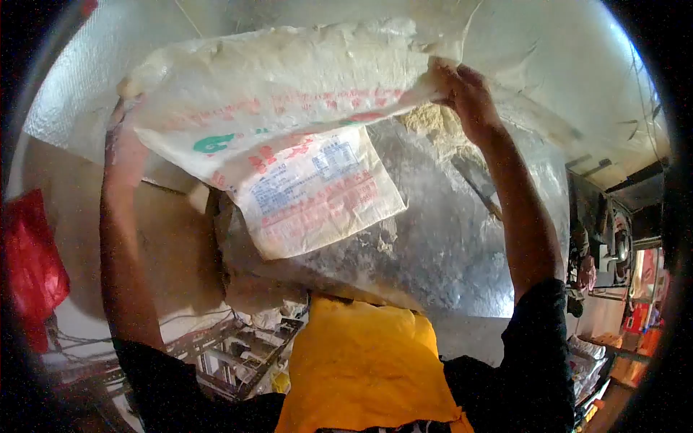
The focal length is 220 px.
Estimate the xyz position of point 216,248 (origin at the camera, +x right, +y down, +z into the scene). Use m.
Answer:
(-0.542, 0.124, 0.849)

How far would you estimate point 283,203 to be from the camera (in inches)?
26.71

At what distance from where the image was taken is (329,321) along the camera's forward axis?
470 millimetres

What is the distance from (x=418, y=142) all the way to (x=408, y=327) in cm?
57.2

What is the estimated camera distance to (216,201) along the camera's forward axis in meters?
0.845

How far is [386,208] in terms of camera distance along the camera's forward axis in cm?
63.5

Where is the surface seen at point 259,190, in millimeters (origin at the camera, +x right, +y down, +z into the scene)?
(-254, -90, 655)

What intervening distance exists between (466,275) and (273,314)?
921mm

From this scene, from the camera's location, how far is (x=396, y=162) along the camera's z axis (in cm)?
68.2

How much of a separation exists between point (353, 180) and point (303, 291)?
1.241ft

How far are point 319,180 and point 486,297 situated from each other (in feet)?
2.179

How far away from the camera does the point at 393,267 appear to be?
62.3cm

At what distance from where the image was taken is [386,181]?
0.651 m

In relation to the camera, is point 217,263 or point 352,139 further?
point 217,263

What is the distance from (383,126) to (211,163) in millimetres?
554

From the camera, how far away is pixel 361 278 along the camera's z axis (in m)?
0.626

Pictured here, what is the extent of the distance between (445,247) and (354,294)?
0.307 m

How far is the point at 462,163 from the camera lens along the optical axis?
65.8cm

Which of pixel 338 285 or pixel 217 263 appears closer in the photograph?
pixel 338 285

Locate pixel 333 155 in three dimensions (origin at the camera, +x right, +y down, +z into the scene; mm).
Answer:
(-24, -201, 669)
